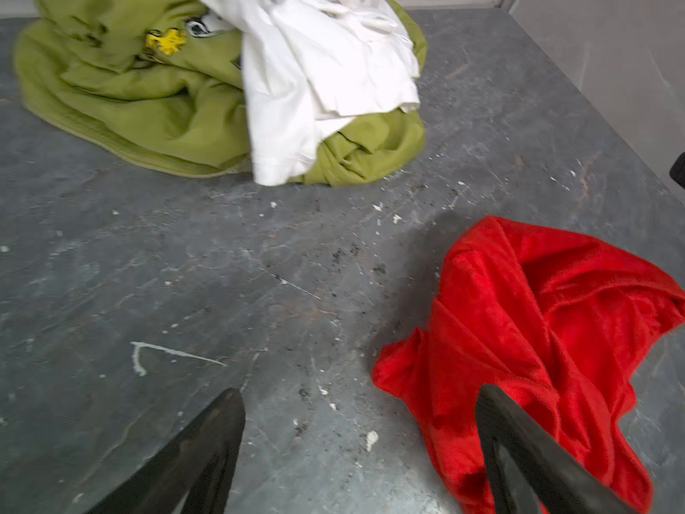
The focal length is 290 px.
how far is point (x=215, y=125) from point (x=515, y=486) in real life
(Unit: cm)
Somewhere around 29.3 centimeters.
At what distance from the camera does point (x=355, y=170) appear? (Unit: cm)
Depth: 29.0 centimeters.
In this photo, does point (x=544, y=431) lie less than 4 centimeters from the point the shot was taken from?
no
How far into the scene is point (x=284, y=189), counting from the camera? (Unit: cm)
That's 30.7 centimeters.
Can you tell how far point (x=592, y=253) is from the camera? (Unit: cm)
Its depth is about 20.9 centimeters.
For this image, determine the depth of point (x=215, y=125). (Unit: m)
The depth is 0.258 meters.
